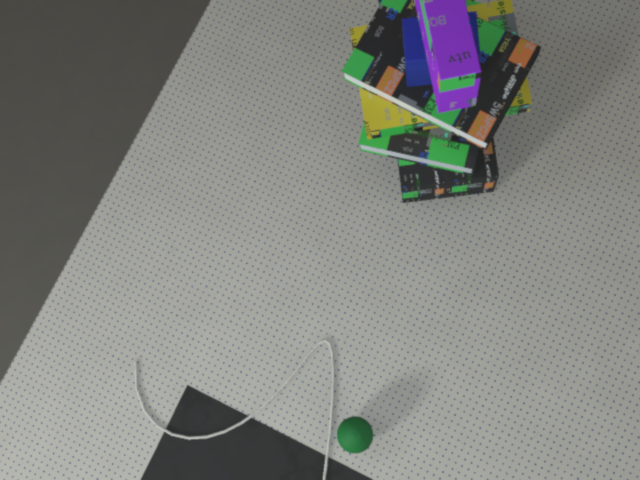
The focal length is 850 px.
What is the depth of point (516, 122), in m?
1.057
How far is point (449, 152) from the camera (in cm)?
95.1
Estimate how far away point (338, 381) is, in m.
1.026
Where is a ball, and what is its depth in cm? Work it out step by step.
Position in the image: (355, 434)
Edge pixels: (355, 416), (355, 453)
Size in the image = 453 − 416 = 37 px
True size ≈ 4.2 cm
Depth = focal length × true size ÷ size in the image = 850 × 4.2 ÷ 37 = 96.5 cm
